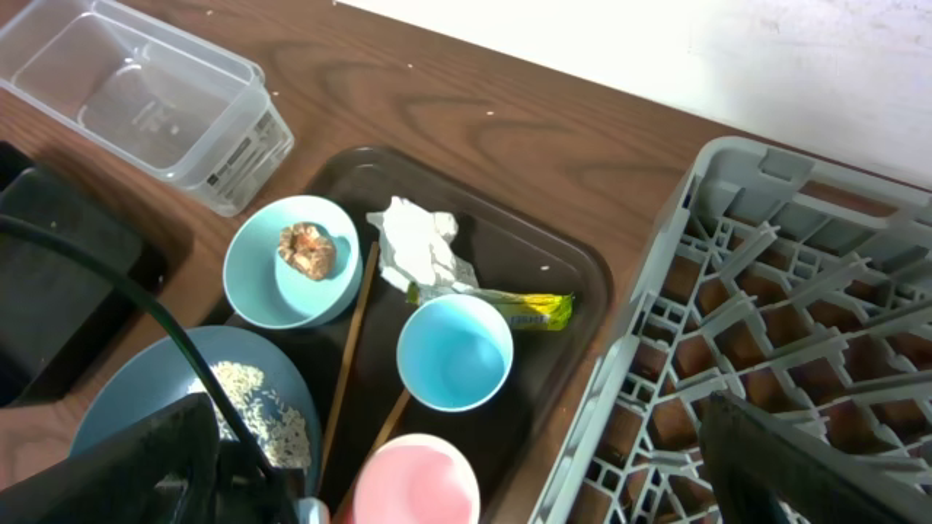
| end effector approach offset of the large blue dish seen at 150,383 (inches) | 10 |
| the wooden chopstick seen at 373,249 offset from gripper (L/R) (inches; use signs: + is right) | -3 |
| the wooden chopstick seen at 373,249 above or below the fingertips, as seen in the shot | above |
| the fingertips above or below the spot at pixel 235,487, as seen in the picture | above |
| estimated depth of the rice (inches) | 15 |
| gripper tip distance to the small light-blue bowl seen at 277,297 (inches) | 15 |
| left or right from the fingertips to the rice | left |
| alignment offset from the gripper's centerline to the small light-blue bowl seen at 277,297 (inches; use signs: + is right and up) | (-7, -5) |
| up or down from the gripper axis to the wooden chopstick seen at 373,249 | down |
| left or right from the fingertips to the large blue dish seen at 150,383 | left |
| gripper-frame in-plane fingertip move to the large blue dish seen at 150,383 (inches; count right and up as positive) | (-11, -8) |
